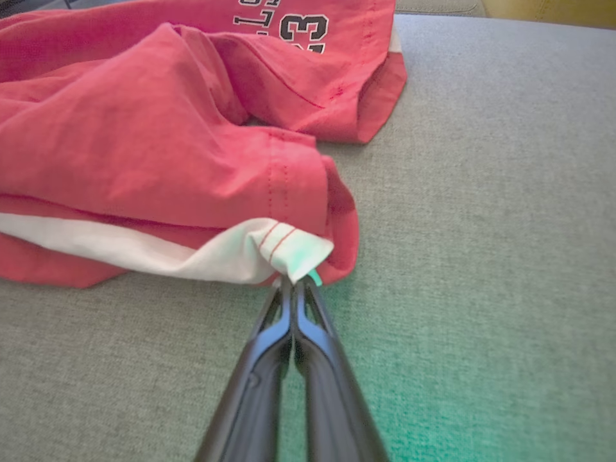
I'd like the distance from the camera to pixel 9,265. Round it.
roughly 5 in
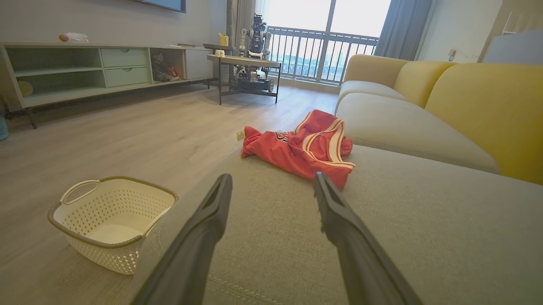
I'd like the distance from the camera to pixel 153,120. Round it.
roughly 65 in
